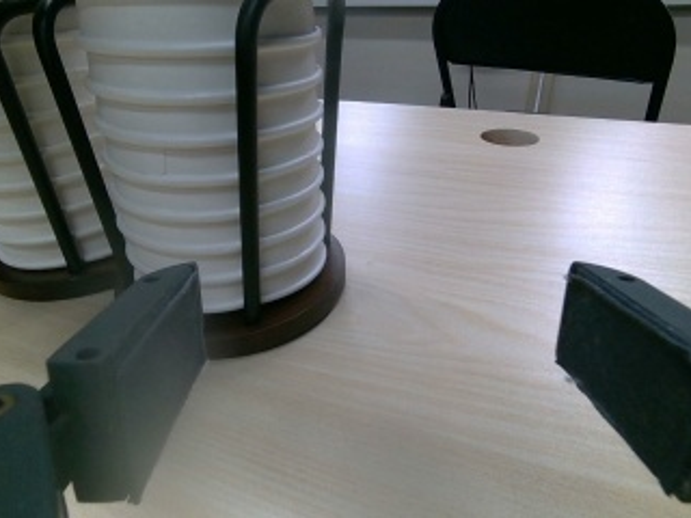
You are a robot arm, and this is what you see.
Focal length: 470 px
Of pixel 22,191 and pixel 217,44, nearest the camera position is pixel 217,44.
Checking pixel 76,273 against pixel 672,419, the one with less depth is pixel 672,419.
The estimated depth of pixel 536,389 from the camera is 17.1 cm.
Pixel 29,361 has a depth from the camera of 19.0 cm.
Pixel 536,389 and pixel 217,44 are 15.9 cm apart.
